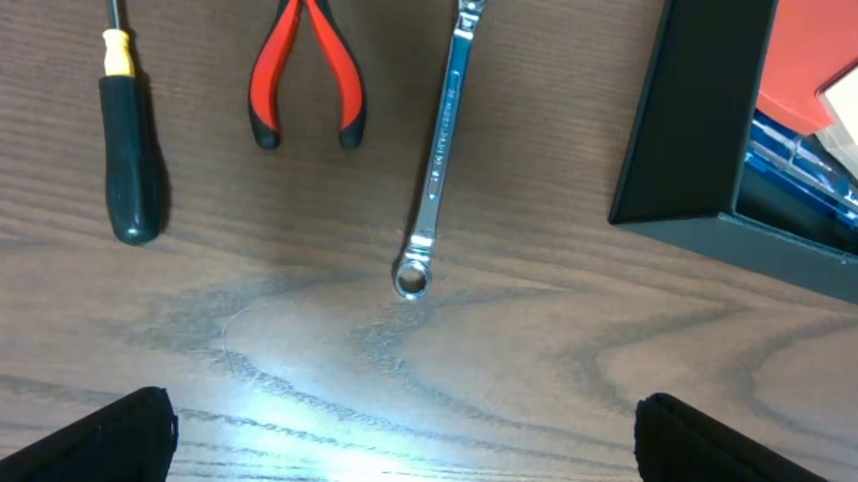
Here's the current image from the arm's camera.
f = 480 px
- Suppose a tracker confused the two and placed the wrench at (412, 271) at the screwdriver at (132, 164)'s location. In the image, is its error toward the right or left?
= left
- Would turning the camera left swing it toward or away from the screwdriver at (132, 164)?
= toward
